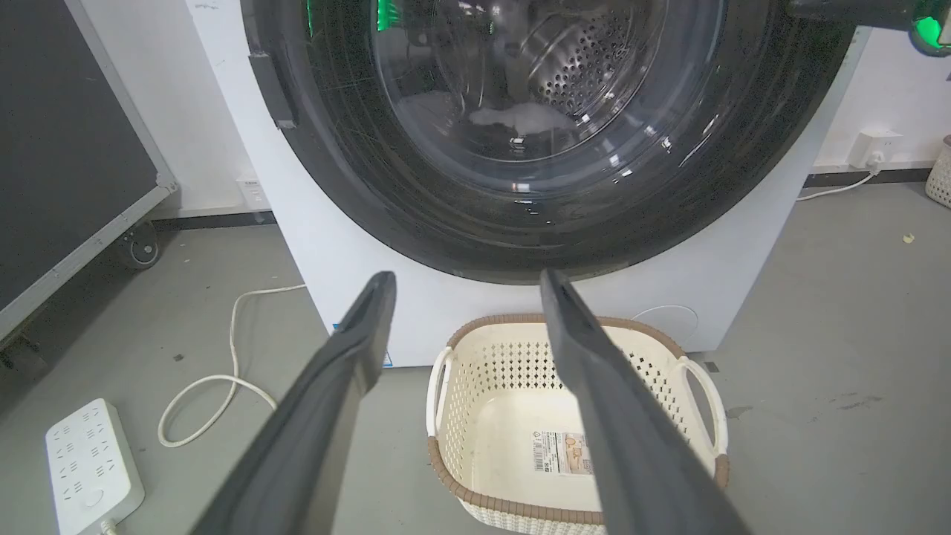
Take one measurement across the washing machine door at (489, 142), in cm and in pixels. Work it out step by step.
Real span ≈ 46.7 cm
Opposite edges: (288, 142), (794, 142)
Apparent span = 794 − 288 = 506 px
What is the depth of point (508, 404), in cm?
56.5
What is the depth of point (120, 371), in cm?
69.0
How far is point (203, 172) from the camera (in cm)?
99.7
